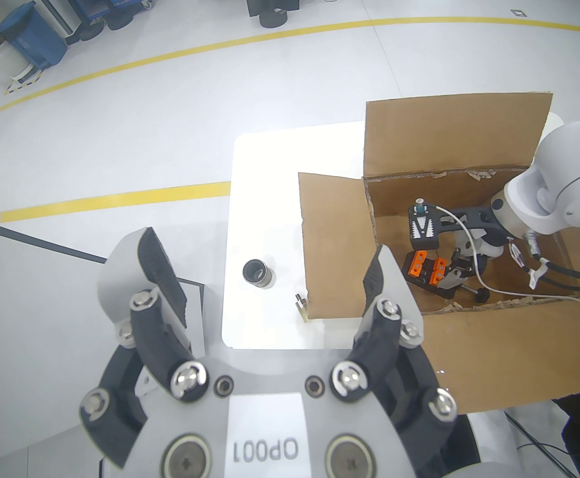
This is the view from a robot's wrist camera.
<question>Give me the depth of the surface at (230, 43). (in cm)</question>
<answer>182.5</answer>
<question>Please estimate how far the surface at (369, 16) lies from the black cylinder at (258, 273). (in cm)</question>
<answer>251.5</answer>
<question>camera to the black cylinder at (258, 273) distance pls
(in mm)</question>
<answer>446</answer>
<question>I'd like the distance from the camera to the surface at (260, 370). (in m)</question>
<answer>0.984</answer>
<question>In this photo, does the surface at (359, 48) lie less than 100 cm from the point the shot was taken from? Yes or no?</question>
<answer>No</answer>
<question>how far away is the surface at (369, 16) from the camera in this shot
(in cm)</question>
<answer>174.0</answer>
